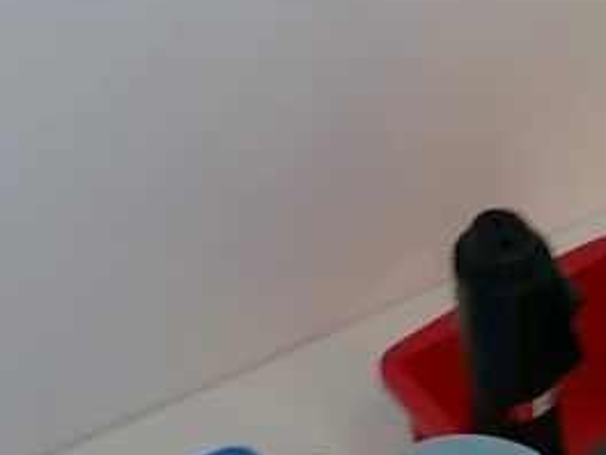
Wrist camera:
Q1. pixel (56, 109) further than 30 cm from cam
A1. yes

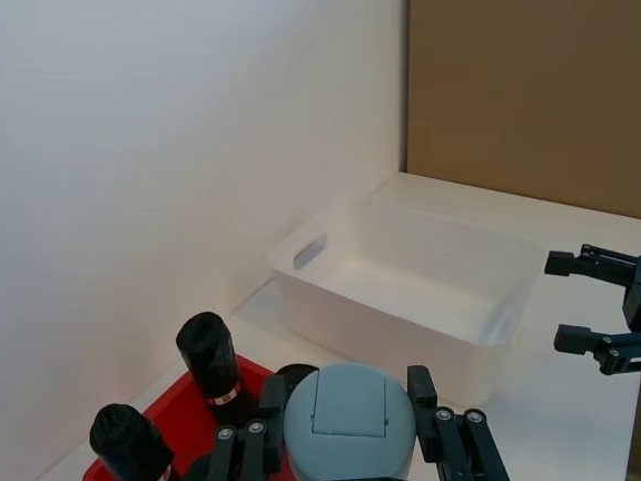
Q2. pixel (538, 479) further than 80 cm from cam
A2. no

